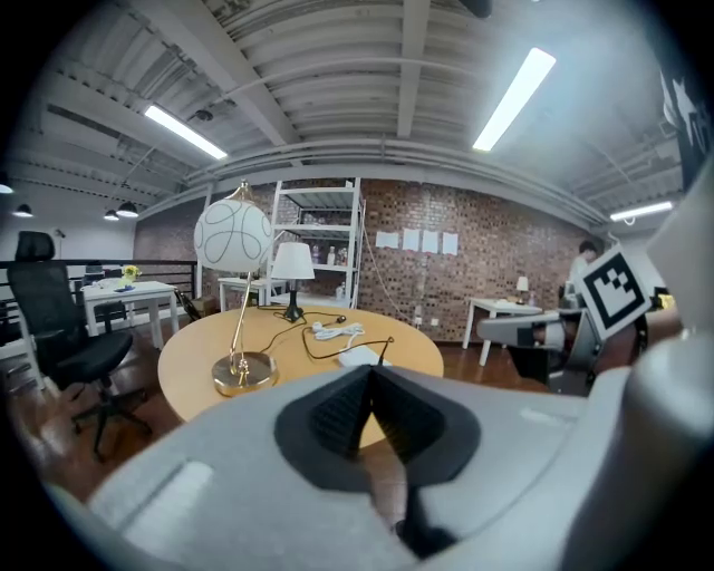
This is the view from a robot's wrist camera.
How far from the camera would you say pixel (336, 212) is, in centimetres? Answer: It's roughly 206.6 cm from the lens.
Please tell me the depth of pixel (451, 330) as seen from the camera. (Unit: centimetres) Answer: I'd estimate 205.2 cm.
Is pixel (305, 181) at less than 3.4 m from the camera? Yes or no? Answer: yes
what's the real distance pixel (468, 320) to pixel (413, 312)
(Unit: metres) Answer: They're about 0.766 m apart.
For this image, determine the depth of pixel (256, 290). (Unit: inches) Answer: I'd say 69.9 in.
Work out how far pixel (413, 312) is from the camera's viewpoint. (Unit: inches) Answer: Depth: 82.0 in.
